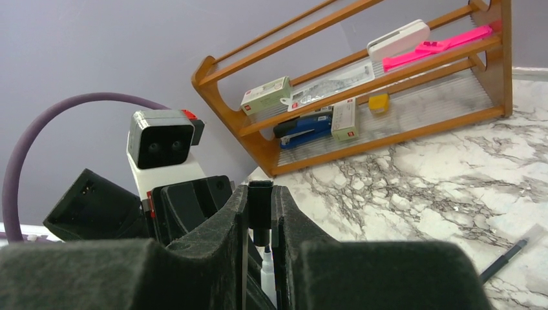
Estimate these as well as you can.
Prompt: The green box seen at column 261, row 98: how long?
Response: 12.0 centimetres

